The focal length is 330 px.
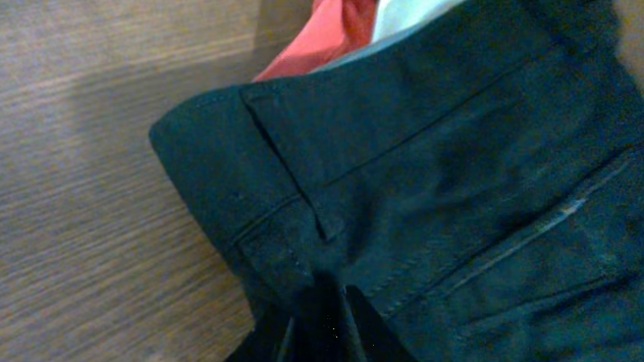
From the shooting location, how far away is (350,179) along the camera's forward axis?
0.157 m

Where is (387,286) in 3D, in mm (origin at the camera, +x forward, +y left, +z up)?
(148, -29, -47)

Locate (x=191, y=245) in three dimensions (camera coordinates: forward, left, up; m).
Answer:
(0.132, 0.052, -0.026)

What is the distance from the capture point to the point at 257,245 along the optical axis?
13.2 cm

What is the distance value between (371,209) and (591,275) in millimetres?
136

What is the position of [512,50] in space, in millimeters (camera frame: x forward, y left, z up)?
(212, -123, 84)

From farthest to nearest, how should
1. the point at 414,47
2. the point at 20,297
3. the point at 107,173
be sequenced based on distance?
the point at 414,47 > the point at 107,173 > the point at 20,297

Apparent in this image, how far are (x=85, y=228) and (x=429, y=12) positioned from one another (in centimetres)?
20.5

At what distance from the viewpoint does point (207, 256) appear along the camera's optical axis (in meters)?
0.133

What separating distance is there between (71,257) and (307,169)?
9.5cm

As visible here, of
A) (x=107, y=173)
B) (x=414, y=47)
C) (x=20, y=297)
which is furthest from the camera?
(x=414, y=47)

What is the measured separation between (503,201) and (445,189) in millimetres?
39

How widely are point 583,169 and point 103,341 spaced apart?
0.267 m

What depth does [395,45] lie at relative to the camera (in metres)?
0.183

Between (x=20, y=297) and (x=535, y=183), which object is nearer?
(x=20, y=297)

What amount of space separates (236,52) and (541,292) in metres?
0.200

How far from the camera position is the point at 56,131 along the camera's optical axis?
12.5 cm

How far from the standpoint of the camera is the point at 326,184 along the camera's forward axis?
15.3 centimetres

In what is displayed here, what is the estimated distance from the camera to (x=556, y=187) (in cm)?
19.9

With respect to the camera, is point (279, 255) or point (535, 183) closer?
point (279, 255)

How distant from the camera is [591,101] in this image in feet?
0.734

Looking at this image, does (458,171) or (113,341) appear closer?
(113,341)

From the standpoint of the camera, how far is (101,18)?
0.476 ft
